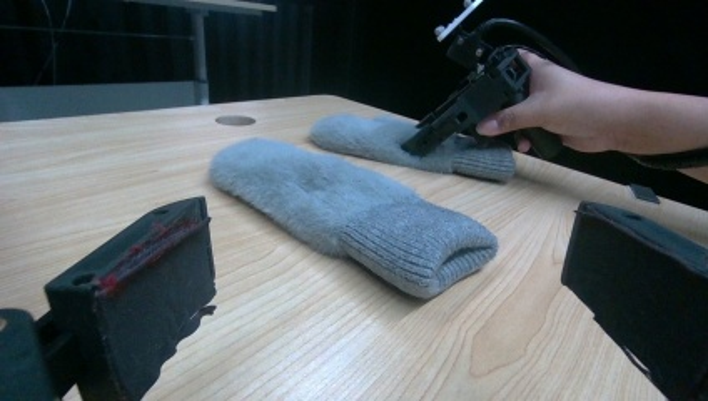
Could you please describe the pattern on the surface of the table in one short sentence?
The table has a light wood-grain pattern.

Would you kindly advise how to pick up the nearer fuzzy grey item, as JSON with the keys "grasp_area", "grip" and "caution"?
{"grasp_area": "the ribbed cuff", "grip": "gentle but secure", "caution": "avoid snagging or pulling the fabric"}

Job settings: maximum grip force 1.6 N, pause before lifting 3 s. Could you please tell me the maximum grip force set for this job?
1.6 N

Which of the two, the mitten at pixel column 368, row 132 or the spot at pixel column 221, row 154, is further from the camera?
The mitten at pixel column 368, row 132

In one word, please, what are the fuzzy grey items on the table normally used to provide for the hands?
Warmth

